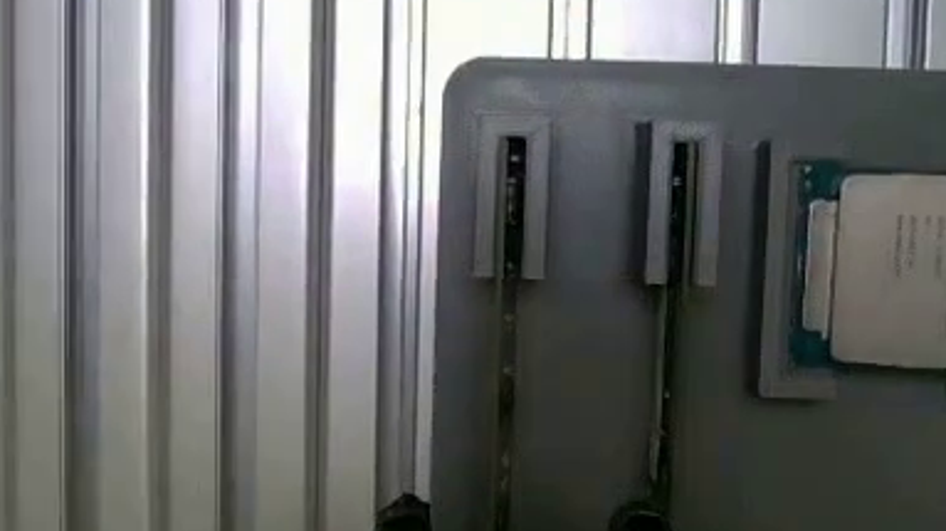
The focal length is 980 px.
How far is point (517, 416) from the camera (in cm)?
22.8
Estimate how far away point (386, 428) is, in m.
0.241
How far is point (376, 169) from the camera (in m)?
0.237
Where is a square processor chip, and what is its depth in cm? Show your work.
Position in the image: (917, 263)
Edge pixels: (910, 369), (919, 174)
Apparent size = √((919 - 910)² + (369 - 174)²) = 195 px
Actual size ≈ 4.2 cm
Distance = focal length × actual size / apparent size = 980 × 4.2 / 195 = 21.1 cm
